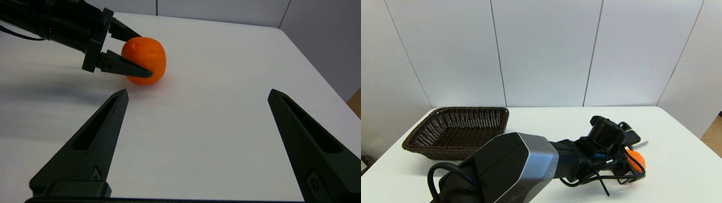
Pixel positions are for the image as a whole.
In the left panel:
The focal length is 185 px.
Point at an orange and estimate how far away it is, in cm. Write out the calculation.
Pixel: (153, 53)
Edge pixels: (138, 36), (151, 84)
Size in the image = √((151 − 138)² + (84 − 36)²) = 50 px
Physical size ≈ 8.4 cm
Distance = focal length × physical size / size in the image = 185 × 8.4 / 50 = 31.1 cm
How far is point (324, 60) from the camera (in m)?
0.64
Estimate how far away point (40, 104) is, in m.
0.31
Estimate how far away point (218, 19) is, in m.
0.60
